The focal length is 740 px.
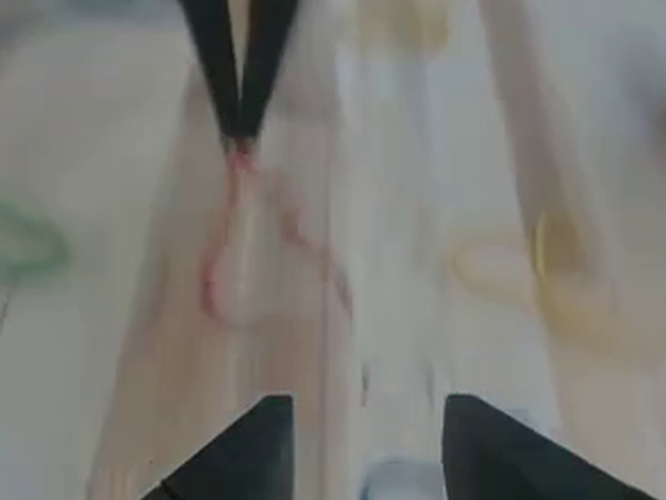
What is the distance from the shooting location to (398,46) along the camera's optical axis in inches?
17.95

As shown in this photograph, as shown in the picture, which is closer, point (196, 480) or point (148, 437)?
point (196, 480)

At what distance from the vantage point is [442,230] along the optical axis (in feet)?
1.17

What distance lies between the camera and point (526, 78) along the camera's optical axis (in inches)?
18.30

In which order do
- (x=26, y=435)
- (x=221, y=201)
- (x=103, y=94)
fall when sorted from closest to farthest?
(x=26, y=435) → (x=221, y=201) → (x=103, y=94)

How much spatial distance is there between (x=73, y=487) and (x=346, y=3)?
0.35 m

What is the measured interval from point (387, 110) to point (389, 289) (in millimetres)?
128

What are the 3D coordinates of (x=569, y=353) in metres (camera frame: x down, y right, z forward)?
(0.045, 0.102, 0.323)

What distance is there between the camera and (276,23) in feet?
0.68

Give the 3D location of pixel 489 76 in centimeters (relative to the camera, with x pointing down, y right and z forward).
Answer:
(-10.4, 9.4, 45.8)

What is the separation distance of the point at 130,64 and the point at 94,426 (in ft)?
0.69

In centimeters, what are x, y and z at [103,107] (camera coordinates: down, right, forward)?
(-6.9, -11.2, 35.9)

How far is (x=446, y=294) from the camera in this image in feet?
1.08

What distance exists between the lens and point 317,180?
1.179 feet

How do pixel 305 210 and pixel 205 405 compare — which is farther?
pixel 305 210

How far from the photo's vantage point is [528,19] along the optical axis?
51.6 centimetres

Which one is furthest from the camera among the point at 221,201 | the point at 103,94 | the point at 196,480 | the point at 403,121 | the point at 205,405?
the point at 403,121

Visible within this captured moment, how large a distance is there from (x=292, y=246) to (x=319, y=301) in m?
0.03

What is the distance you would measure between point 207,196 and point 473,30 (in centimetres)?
24.2

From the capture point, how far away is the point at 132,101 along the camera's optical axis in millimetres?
367

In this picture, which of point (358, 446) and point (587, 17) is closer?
point (358, 446)

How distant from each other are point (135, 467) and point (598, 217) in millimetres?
268

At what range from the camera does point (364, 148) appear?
15.11 inches
